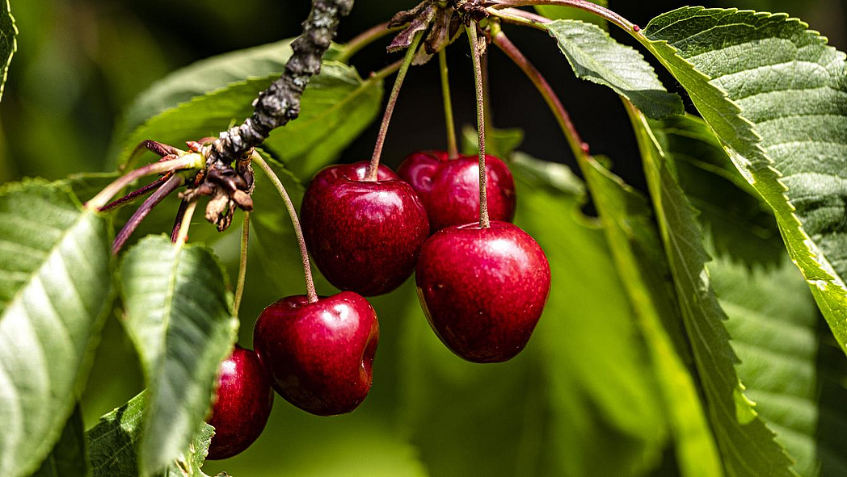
Estimate the distance between the camera and the cherry near (482, 288). Give it in mm. Use a full sentence.
=> Along the camera's viewing axis, the cherry near (482, 288) is 215 millimetres out.
Is pixel (602, 311) or is the cherry stem near (480, 123) the farther one from the camera? Use a full sentence.
=> Comparing how far pixel (602, 311) and the cherry stem near (480, 123) are from the camera, the farther is pixel (602, 311).
Need depth of the dark green leaf near (613, 66) from the camera. Give it in mm. Use a full sentence.
=> In camera coordinates, the dark green leaf near (613, 66) has a depth of 222 millimetres.
Measured from the camera, is pixel (302, 165) farther than pixel (158, 275)? (Y/N)
=> Y
Would you say pixel (83, 216) sits under 98 millimetres away from the camera? (Y/N)
=> N
Based on this photo, what's the distance between the cherry near (482, 288) and pixel (158, 275), in mm? Use a full sentence.
=> In the real scene, the cherry near (482, 288) and pixel (158, 275) are separated by 56 millimetres, point to point.
